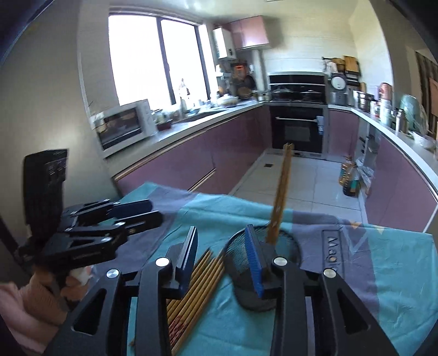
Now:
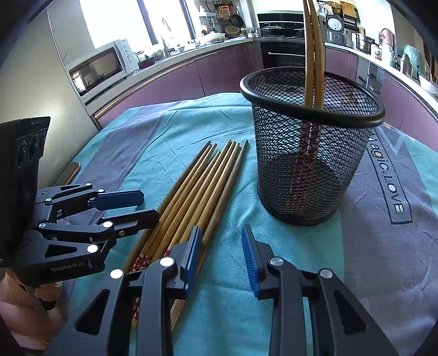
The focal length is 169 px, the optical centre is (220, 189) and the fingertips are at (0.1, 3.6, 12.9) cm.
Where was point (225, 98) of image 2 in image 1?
[224, 203]
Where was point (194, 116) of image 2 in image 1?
[200, 220]
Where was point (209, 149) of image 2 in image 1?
[208, 255]
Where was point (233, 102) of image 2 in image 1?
[229, 210]
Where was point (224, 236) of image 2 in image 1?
[210, 311]
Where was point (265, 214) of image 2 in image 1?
[234, 303]
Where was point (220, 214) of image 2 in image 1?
[209, 299]
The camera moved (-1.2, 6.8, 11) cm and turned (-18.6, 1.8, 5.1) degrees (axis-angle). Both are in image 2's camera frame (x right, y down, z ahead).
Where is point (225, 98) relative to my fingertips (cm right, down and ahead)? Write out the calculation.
Match in image 1: (224, 203)
Lens distortion: too large to triangulate
Estimated depth ≈ 26.5 cm
Right of the camera ≈ 0.9 cm
Down from the camera ≈ -16.1 cm
Offset = (right, down, depth) − fingertips = (0.9, -16.1, 26.5) − (0.1, 3.6, 12.9) = (0.8, -19.7, 13.6) cm
Would the fingertips close on that exact spot? no
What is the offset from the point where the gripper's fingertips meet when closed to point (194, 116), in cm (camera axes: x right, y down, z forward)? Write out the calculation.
Match in image 1: (200, 220)
Lens distortion: too large to triangulate
Estimated depth ≈ 24.6 cm
Right of the camera ≈ -4.0 cm
Down from the camera ≈ -11.5 cm
Offset = (right, down, depth) − fingertips = (-4.0, -11.5, 24.6) − (0.1, 3.6, 12.9) = (-4.1, -15.1, 11.7) cm
Would the fingertips close on that exact spot? no
